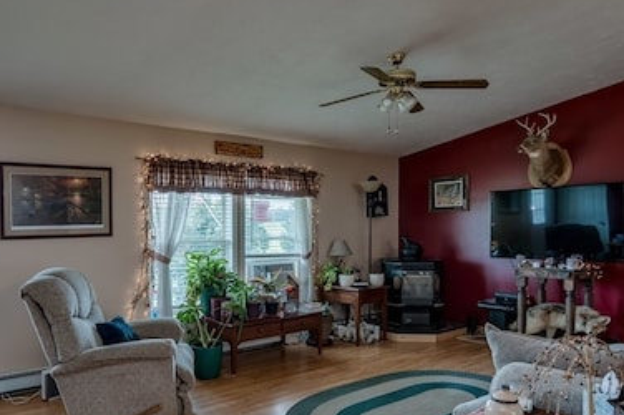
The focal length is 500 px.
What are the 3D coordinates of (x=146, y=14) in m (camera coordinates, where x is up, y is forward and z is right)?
(1.11, 2.86, -0.96)

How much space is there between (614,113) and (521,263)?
1.70 meters

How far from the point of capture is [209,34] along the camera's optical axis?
10.5 ft

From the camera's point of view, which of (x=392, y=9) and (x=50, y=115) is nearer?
(x=392, y=9)

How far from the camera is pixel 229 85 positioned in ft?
13.2

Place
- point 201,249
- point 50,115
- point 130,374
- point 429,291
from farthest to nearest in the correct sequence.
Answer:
point 429,291 → point 201,249 → point 50,115 → point 130,374

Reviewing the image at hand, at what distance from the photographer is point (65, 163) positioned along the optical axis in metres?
4.11

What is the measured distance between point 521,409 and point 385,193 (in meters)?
5.08

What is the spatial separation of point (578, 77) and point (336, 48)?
2652mm

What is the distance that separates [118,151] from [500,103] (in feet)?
12.6

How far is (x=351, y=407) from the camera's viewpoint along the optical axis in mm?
3685

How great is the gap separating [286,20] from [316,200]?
3034 millimetres

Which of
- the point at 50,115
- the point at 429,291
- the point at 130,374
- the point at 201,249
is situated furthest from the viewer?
the point at 429,291

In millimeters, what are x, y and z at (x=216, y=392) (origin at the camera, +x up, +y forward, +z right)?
(-1511, 3962, -787)

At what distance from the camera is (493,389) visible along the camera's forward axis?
6.82 feet

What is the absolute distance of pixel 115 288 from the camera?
4357mm

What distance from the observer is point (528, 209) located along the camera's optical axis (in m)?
5.64

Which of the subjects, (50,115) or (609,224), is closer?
(50,115)

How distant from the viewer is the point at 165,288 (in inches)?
183

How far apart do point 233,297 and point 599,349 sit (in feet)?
11.0

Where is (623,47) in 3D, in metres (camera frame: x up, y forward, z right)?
(1.30, 4.40, 2.51)

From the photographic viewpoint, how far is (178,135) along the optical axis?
192 inches

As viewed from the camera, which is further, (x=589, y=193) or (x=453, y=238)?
(x=453, y=238)
